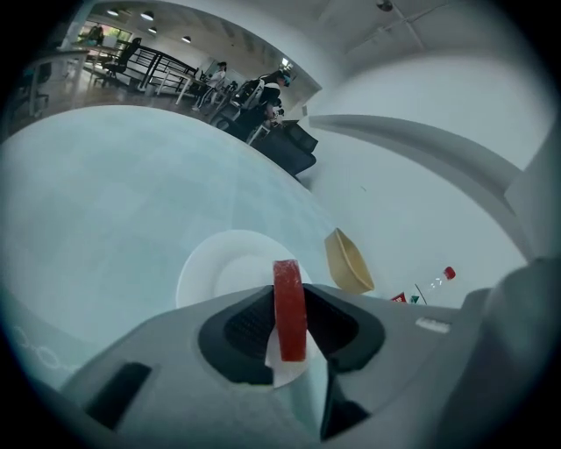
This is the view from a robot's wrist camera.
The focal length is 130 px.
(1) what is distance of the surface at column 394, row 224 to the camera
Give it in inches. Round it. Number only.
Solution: 22
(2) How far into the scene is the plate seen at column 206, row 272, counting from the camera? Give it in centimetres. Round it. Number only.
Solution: 9
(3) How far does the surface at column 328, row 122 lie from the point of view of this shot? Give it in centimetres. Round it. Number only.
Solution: 170
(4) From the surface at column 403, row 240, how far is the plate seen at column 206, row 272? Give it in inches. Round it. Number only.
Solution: 29
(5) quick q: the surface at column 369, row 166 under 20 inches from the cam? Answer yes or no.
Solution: No.
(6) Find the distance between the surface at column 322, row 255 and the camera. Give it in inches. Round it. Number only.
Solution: 11
